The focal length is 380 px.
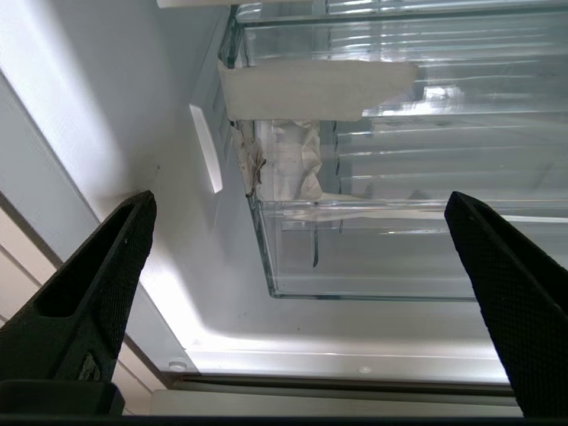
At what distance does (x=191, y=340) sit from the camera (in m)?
0.219

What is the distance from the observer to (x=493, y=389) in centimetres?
22.9

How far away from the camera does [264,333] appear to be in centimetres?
21.6

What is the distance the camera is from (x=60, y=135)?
11.1 cm

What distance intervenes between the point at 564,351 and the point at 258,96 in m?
0.098

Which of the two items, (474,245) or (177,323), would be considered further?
(177,323)

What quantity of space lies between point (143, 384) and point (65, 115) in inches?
7.61

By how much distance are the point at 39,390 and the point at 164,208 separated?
92 mm

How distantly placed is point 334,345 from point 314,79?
0.497 ft

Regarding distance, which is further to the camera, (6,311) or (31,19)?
(6,311)

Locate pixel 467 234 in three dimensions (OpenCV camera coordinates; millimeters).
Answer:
(52, 6, 111)

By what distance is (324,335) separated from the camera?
0.696 feet

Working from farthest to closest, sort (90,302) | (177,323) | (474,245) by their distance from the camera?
(177,323) → (474,245) → (90,302)

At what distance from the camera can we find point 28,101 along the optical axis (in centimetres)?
10.2

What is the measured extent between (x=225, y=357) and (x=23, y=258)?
0.126 metres

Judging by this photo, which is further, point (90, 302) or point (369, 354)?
point (369, 354)

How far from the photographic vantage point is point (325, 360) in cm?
22.3

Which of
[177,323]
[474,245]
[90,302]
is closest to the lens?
[90,302]

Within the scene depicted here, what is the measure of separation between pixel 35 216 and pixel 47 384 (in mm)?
84

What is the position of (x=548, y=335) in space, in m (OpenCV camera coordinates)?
(0.054, 0.025, 0.079)

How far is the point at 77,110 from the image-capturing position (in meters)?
0.108

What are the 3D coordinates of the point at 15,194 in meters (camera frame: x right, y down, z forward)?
(-0.087, -0.006, 0.119)

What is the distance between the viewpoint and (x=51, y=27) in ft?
0.306
